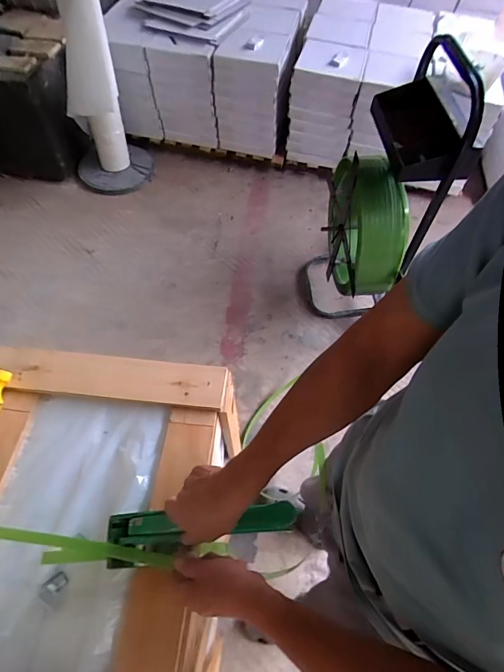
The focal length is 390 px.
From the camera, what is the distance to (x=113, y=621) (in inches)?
20.94

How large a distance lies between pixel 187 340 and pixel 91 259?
0.700m

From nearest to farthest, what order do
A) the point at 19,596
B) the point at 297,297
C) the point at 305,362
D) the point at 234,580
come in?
the point at 234,580 → the point at 19,596 → the point at 305,362 → the point at 297,297

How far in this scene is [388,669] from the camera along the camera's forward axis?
0.363 metres

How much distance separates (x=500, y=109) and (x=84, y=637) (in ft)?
8.237

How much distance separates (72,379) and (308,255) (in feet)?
5.103

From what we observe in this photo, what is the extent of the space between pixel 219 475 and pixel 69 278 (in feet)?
5.390

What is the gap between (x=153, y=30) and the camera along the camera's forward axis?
207.5 cm

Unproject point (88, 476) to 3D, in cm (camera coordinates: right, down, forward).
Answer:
(-26.7, 22.9, 63.4)

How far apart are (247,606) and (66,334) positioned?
1.563 m

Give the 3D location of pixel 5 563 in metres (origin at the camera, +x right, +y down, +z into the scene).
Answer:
(-0.363, 0.336, 0.576)

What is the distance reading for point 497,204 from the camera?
0.301 meters

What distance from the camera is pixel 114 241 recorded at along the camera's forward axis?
2.008 meters

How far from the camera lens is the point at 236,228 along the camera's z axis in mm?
2148

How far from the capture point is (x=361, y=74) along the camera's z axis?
1963mm

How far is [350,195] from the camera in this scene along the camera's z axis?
1441 millimetres

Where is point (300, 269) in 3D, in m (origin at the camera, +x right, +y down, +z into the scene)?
(0.243, -0.334, 1.946)

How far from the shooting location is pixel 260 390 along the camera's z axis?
1595 mm

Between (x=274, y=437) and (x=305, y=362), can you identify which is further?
(x=305, y=362)

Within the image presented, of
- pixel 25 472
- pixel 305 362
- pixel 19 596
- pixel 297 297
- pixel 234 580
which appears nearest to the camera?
pixel 234 580

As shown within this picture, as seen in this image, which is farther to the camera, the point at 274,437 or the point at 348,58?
the point at 348,58

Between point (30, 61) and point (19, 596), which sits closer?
point (19, 596)

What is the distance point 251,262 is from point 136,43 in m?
1.294
